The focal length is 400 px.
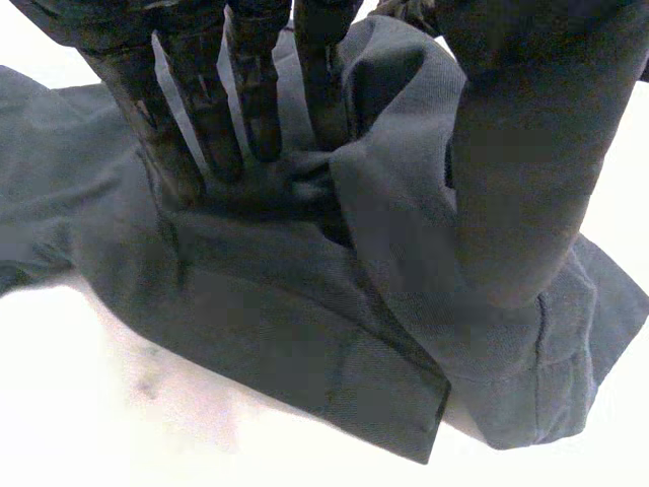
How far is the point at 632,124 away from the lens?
1.261ft
